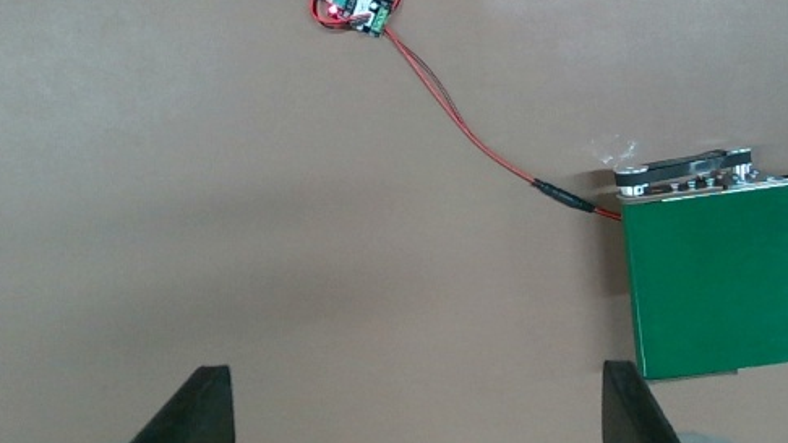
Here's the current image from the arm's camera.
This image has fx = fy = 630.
how much left or right till im lined up with the small circuit board seen at (355, 2)
Tell me briefly. Close to 8 cm left.
How much farther forward along the gripper's pointing direction is the small circuit board seen at (355, 2) than the fingertips? Tell me briefly. Roughly 39 cm ahead of the tips.
To line the tool tip up with the small circuit board seen at (355, 2), do you move up or down in the image? Tell me briefly. Needs to go up.
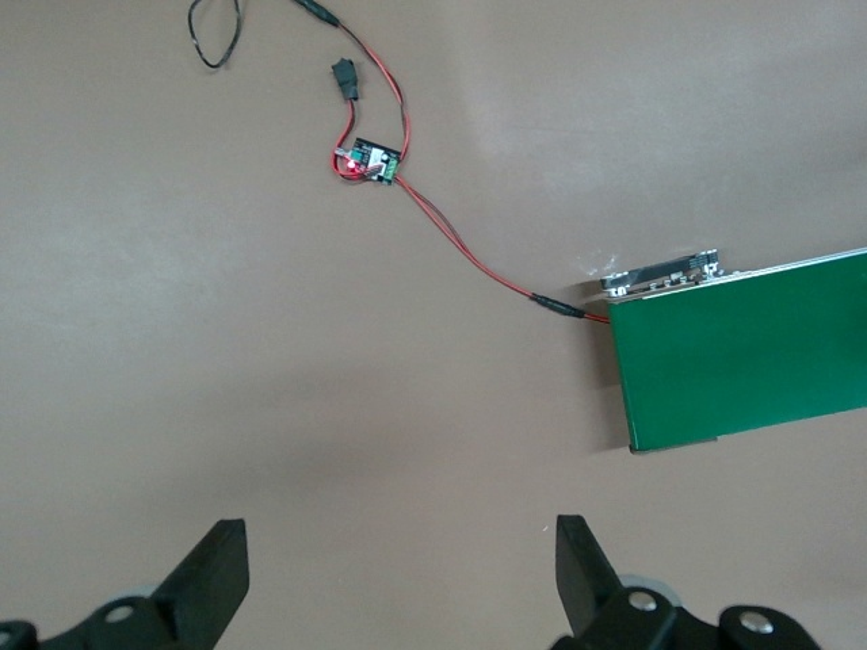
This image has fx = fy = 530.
how much left or right till im lined up with the small circuit board seen at (371, 156)
Tell me briefly. Close to 6 cm left.
How much farther forward along the gripper's pointing direction is the small circuit board seen at (371, 156) than the fingertips? Tell me briefly. Roughly 39 cm ahead of the tips.
To line the tool tip up with the small circuit board seen at (371, 156), do you move up or down in the image? Tell me briefly. Needs to go up.
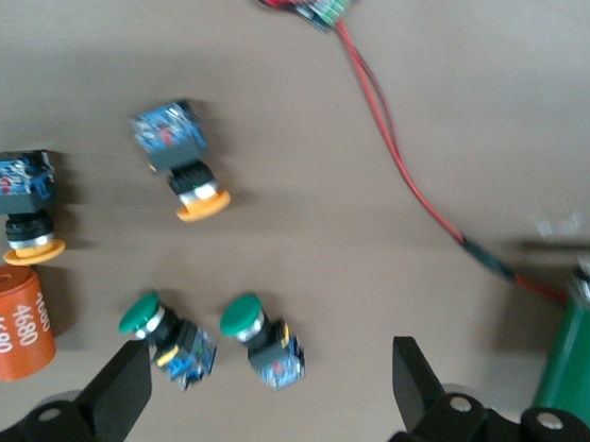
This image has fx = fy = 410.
how much left or right till im lined up with the orange cylinder seen at (4, 298)
Tell me briefly. Close to 21 cm left.
How much farther forward along the gripper's pointing direction is the orange cylinder seen at (4, 298) than the fingertips? Tell me briefly. Roughly 13 cm ahead of the tips.
